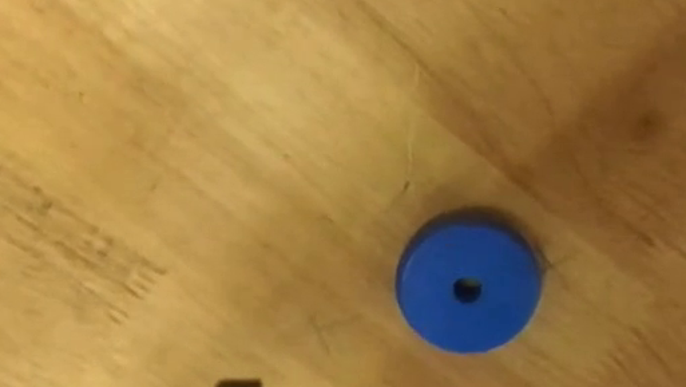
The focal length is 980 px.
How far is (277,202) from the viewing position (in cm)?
26.3

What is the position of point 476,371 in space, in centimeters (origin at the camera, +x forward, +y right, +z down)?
(27.1, 3.7, 5.0)

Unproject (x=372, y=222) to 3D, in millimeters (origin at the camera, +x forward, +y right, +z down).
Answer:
(263, 8, 8)

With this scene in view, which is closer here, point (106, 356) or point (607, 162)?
point (607, 162)

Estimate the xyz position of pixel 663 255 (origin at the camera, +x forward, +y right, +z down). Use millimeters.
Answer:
(260, 85, 17)

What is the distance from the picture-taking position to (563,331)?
10.49 inches

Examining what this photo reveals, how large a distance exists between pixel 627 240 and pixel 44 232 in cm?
15.7

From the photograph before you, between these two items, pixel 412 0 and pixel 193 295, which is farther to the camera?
pixel 193 295

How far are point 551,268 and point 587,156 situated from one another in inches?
1.24

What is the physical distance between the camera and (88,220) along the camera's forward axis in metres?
0.267

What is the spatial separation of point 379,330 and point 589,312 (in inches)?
2.26

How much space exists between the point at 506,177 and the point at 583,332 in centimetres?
4.9

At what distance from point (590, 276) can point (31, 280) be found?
15.4 cm

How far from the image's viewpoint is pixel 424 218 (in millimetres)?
262

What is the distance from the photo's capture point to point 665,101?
0.251 meters

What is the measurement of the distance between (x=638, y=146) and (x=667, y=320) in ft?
0.161

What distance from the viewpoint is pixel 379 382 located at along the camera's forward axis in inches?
10.76

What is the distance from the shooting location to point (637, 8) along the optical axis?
0.246 m

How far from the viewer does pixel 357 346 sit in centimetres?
27.1

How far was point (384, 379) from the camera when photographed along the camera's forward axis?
0.895 feet
